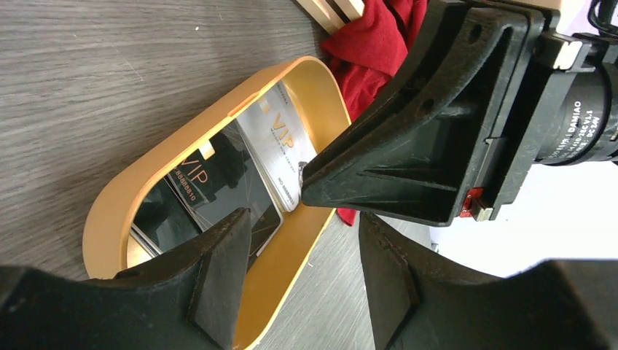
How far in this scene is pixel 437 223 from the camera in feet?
0.545

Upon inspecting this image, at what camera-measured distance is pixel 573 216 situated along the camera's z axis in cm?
51.5

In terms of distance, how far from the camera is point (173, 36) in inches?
6.72

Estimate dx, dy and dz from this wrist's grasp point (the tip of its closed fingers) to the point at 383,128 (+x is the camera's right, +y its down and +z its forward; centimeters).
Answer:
(3.9, -4.2, 0.5)

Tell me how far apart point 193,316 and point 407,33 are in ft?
1.219

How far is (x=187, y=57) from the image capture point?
0.178m

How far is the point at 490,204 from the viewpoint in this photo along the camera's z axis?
0.154 metres

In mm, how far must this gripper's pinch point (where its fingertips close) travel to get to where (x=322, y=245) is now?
151

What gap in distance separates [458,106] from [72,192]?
0.551 ft

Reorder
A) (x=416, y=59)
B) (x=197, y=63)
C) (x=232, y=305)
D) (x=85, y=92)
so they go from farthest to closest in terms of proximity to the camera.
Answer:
(x=197, y=63), (x=416, y=59), (x=85, y=92), (x=232, y=305)

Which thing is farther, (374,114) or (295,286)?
(295,286)

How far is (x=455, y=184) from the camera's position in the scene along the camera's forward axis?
0.155m

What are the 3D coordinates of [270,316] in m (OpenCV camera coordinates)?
(-0.020, 0.071, 0.161)

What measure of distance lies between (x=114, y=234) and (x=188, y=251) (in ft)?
0.129

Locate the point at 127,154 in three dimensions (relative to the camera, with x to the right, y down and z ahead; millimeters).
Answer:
(-87, -11, 150)

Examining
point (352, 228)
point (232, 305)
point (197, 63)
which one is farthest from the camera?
point (352, 228)

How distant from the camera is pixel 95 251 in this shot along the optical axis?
0.393ft

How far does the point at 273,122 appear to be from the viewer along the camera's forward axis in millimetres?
217

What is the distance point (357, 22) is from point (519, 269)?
579mm

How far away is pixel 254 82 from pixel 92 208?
0.347ft

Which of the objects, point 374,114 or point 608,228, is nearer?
point 374,114

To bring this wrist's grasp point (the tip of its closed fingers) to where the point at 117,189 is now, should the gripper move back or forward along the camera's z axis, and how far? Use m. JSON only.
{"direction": "back", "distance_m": 0.025}

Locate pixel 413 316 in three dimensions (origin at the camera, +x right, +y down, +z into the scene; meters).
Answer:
(0.023, 0.031, 0.070)

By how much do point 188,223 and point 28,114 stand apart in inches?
3.09

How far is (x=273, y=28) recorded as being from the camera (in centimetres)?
24.0

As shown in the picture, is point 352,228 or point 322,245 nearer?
point 322,245

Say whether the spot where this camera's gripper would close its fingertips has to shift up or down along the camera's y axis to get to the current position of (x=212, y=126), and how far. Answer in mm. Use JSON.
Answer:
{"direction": "up", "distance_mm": 40}
